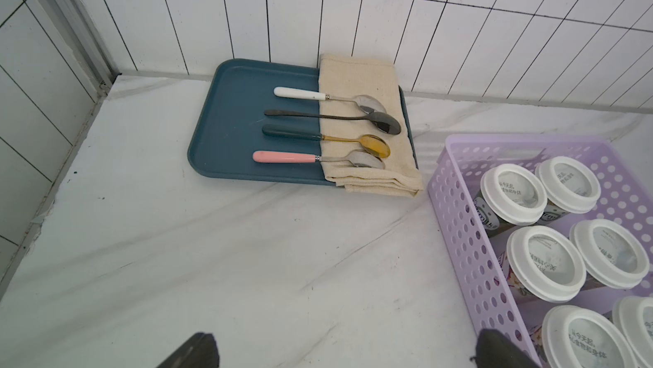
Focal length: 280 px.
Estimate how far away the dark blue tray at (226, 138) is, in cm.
40.3
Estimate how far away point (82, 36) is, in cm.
39.2
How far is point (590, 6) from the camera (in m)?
0.443
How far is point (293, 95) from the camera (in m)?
0.436
